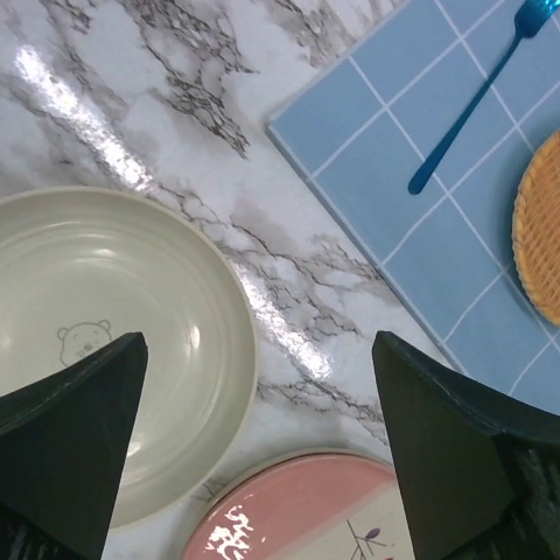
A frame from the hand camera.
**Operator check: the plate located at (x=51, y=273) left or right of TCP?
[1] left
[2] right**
1

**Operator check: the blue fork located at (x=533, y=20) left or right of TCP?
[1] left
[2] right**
2

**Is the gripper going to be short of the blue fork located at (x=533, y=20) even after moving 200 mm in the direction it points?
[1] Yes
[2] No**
1

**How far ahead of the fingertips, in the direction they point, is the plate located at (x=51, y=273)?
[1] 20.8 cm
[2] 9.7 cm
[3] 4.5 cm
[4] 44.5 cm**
2

